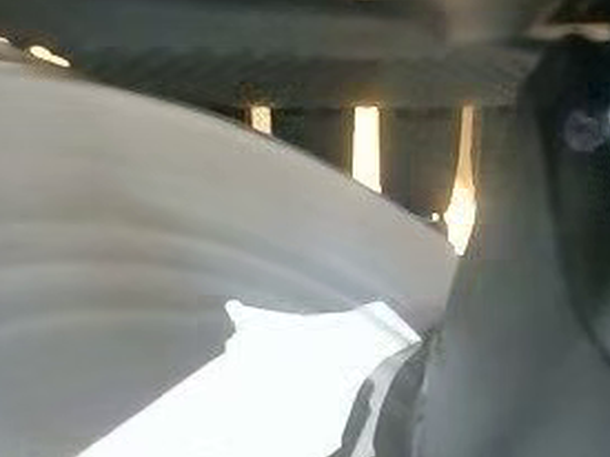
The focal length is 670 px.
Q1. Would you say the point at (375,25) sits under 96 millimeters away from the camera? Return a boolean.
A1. true

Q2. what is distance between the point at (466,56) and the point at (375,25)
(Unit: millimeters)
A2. Best guess: 10 millimeters.

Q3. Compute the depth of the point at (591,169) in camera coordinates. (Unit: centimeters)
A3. The point at (591,169) sits about 4 centimeters away.

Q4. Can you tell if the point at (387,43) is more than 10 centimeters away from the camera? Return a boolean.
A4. false

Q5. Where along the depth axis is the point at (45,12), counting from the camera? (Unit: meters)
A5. That's 0.07 meters.

